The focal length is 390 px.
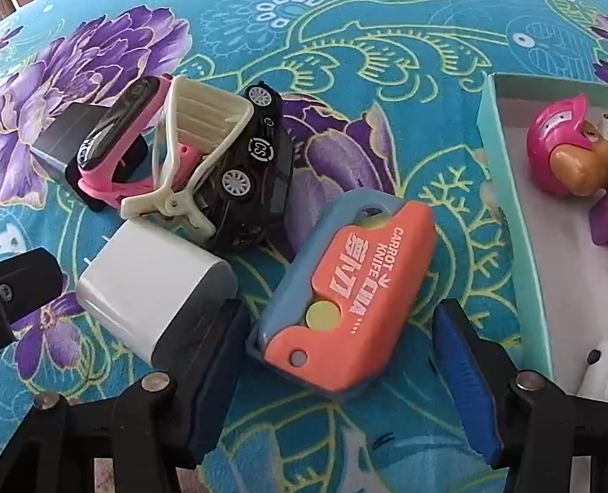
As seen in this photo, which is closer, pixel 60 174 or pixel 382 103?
pixel 60 174

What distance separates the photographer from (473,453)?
9.9cm

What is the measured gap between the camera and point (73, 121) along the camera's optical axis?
0.510 ft

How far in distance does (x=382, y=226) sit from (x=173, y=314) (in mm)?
69

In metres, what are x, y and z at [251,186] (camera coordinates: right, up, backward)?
(-0.018, 0.020, -0.127)

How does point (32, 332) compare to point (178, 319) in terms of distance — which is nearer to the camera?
point (178, 319)

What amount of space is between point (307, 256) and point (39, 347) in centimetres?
11.8

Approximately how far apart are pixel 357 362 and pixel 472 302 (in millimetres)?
52

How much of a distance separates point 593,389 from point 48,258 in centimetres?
19.3

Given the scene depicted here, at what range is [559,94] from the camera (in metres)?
0.137

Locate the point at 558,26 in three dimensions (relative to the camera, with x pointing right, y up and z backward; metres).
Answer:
(0.173, 0.149, -0.190)

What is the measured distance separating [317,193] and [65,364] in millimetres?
125

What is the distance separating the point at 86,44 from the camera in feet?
0.787

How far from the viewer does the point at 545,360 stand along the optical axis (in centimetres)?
8.5

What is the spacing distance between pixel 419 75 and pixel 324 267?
12.9 cm

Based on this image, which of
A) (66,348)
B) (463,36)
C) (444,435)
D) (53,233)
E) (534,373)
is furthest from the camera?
(463,36)

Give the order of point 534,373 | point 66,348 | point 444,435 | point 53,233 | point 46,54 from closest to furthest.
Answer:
point 534,373, point 444,435, point 66,348, point 53,233, point 46,54

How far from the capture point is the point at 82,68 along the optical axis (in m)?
0.225

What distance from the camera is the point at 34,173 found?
7.09 inches

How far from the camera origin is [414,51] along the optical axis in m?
0.188

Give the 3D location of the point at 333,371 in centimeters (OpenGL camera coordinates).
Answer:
(0.7, -3.3, -9.9)

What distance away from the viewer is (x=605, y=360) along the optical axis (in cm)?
10.1

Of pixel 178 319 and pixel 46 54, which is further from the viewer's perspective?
pixel 46 54
